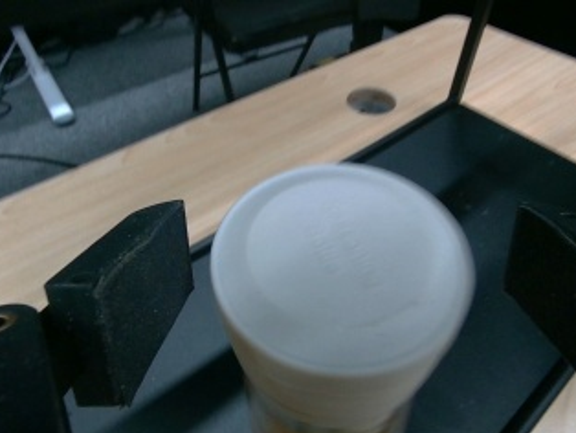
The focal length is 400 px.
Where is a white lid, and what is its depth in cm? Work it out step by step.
Position in the image: (342, 270)
Opposite edges: (229, 211), (437, 356)
Apparent size = √((437 − 229)² + (356 − 211)²) = 254 px
Physical size ≈ 5.4 cm
Depth = focal length × physical size ÷ apparent size = 400 × 5.4 ÷ 254 = 8.5 cm
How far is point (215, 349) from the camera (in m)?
0.214
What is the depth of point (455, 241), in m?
0.090
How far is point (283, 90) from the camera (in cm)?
41.4
